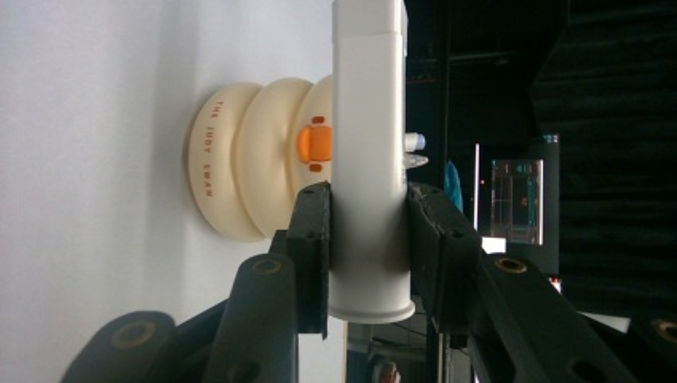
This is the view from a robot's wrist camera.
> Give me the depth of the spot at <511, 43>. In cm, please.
167.5 cm.
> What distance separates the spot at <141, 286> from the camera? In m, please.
0.167 m.
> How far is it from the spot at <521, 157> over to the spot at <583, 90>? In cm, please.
87.2 cm.
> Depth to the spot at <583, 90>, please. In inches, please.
79.3 in.
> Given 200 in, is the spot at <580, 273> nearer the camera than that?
Yes.
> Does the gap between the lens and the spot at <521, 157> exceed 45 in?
Yes.
